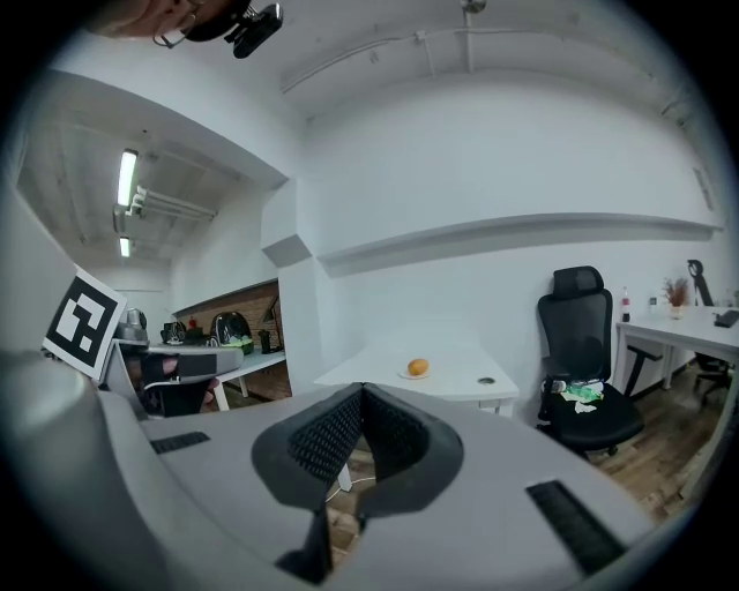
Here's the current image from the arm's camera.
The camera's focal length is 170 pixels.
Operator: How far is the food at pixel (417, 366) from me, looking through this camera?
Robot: 26.6 inches
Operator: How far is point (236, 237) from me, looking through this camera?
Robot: 68.5 inches
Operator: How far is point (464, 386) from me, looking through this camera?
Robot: 21.0 inches
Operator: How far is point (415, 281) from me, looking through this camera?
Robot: 43.5 inches
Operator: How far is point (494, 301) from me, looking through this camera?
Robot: 36.1 inches
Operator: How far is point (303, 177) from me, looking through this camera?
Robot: 45.3 inches
